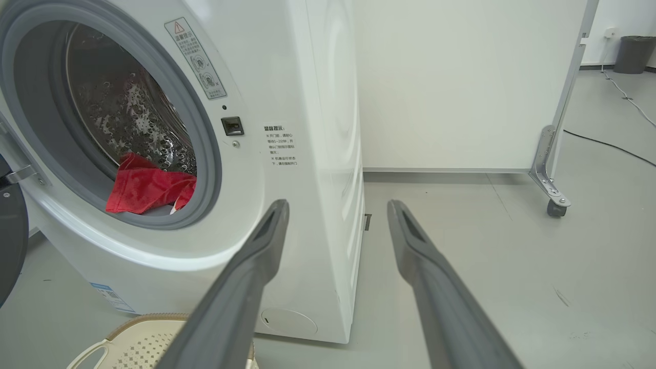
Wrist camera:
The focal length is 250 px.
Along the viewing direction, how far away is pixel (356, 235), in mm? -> 661 millimetres.
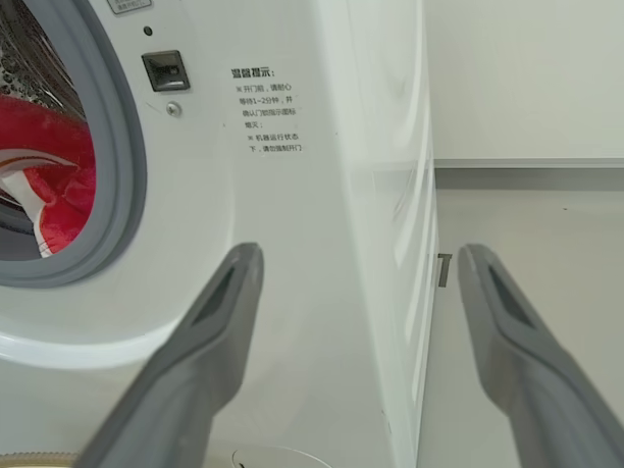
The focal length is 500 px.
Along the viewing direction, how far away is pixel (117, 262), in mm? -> 392 millimetres.
